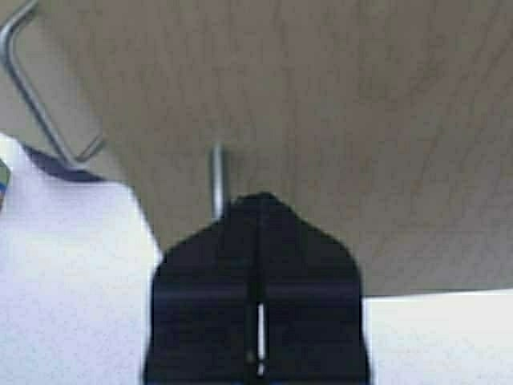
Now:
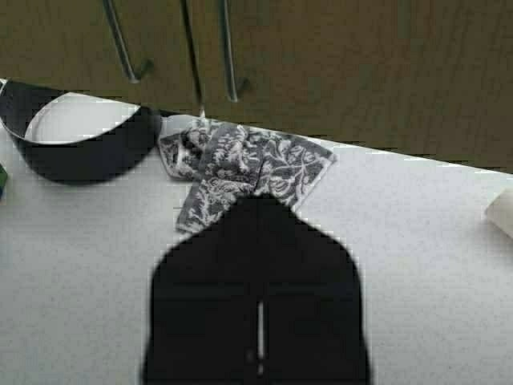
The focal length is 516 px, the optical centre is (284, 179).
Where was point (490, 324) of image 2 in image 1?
out of view
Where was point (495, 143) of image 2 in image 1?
out of view
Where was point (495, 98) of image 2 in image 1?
out of view
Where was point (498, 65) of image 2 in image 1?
out of view
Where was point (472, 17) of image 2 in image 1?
out of view
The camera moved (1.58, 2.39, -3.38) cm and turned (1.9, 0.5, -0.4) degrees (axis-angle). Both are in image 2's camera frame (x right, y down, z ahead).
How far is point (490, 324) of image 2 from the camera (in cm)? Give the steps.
Match in image 1: out of view, so can't triangulate
Depth by eye ≈ 62.4 cm
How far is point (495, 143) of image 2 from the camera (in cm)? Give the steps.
Match in image 1: out of view, so can't triangulate
Depth by eye ≈ 35.7 cm
